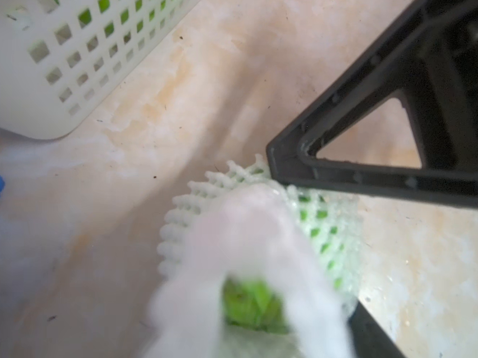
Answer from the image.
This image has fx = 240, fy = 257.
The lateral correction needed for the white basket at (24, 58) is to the left.
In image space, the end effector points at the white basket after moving up.
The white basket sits 8 cm from the camera.
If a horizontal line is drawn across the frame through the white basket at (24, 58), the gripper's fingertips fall below it.
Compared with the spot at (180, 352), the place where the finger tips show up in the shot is higher.
